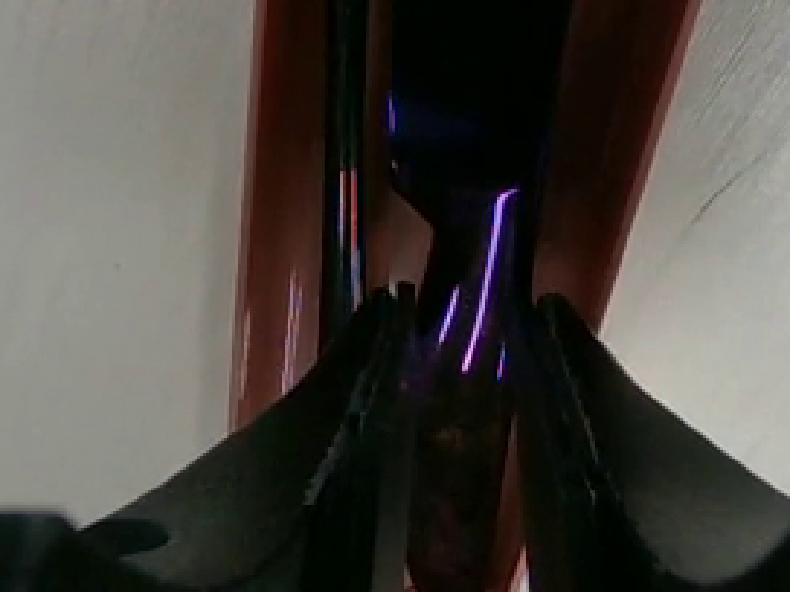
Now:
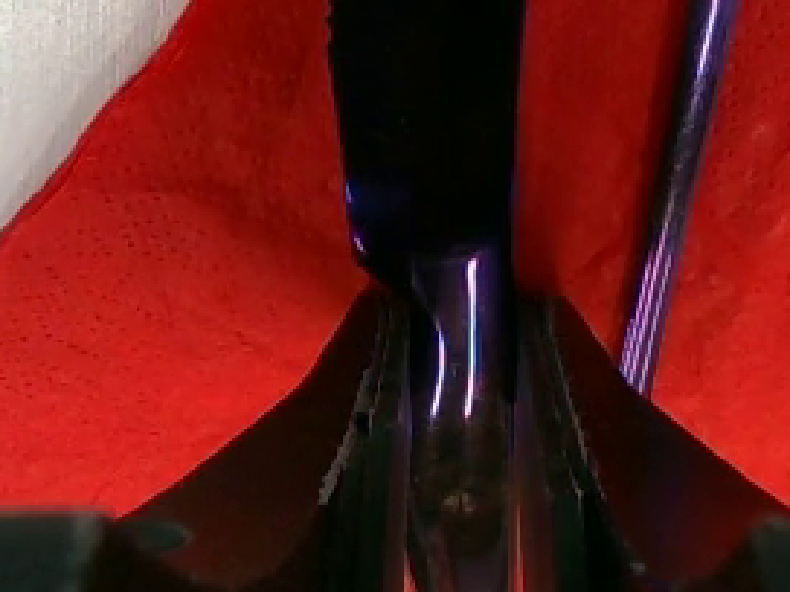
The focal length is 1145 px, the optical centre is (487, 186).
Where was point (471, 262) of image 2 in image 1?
moved
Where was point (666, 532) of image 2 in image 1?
on the gripper
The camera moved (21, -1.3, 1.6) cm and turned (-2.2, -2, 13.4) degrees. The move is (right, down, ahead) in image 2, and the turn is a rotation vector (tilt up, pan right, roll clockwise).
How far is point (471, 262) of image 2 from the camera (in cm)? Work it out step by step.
Same point in image 1: it moved, so can't triangulate
Depth by eye ~ 13.6 cm
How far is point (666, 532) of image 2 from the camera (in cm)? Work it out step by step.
Same point in image 1: it moves with the camera, so can't triangulate
Depth by eye ~ 7.5 cm
